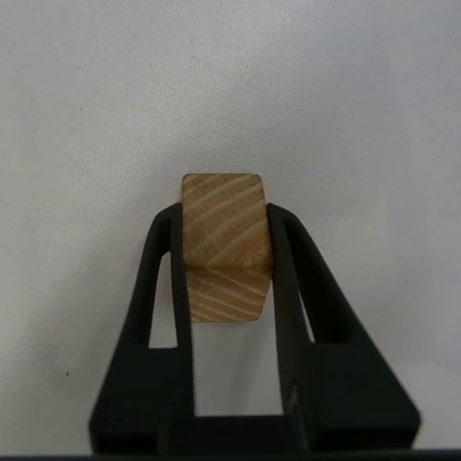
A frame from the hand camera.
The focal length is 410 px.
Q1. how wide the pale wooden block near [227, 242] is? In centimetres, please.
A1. Around 2.3 cm, I'd say.

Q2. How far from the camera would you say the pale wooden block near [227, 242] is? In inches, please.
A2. It's about 4.3 in away.

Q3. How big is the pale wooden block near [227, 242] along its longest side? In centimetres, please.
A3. I make the pale wooden block near [227, 242] about 4.3 cm.

